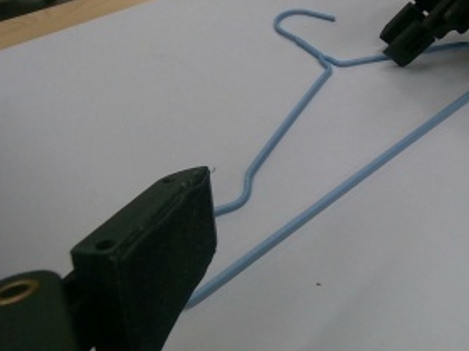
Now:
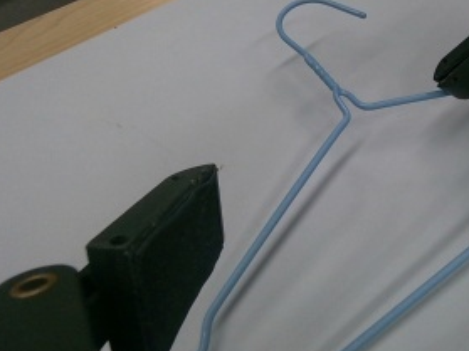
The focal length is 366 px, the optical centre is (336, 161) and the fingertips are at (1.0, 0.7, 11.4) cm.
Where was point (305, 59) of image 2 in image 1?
[296, 42]
